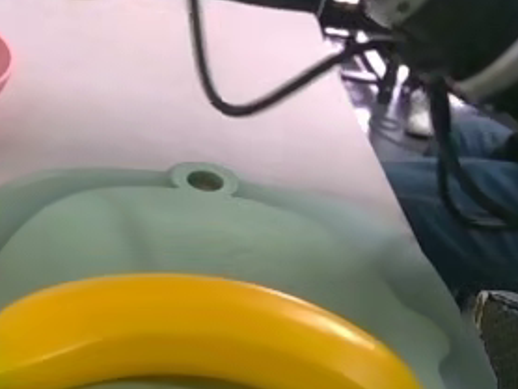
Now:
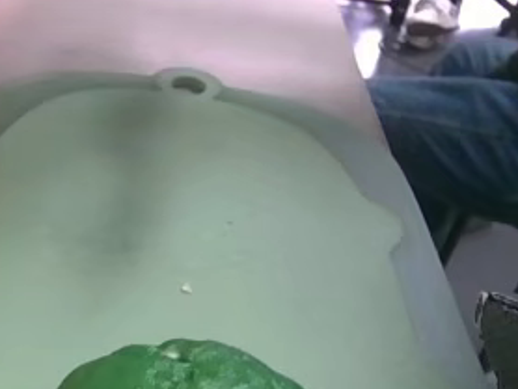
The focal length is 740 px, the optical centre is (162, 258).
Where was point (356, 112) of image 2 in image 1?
[381, 209]
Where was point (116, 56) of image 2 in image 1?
[126, 151]
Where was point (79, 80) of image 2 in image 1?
[89, 177]
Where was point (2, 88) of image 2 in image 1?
[9, 186]
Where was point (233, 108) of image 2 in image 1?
[254, 205]
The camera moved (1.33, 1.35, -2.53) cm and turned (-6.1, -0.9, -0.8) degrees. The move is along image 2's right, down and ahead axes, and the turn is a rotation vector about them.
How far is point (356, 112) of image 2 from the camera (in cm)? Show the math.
Match in image 1: (381, 209)
Lens distortion: small
Corrected for the turn = (381, 209) rotated by (6.1, 0.9, 0.8) degrees = (398, 132)
Disparity in x = 398 - 356 = 42 px
Pixels from centre = 398 - 162 = 236 px
Depth = (focal length * move right - pixels from centre * move ahead) / disparity = (740 * 1.33 - 236 * (-2.53)) / 42 = (984.2 - (-597.08)) / 42 = 1581.28 / 42 = 37.6 cm
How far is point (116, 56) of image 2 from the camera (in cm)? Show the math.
Match in image 1: (126, 151)
Lens distortion: small
Corrected for the turn = (126, 151) rotated by (6.1, 0.9, 0.8) degrees = (139, 69)
Disparity in x = 139 - 116 = 23 px
Pixels from centre = 139 - 162 = -23 px
Depth = (focal length * move right - pixels from centre * move ahead) / disparity = (740 * 1.33 - (-23) * (-2.53)) / 23 = (984.2 - 58.19) / 23 = 926.01 / 23 = 40.3 cm
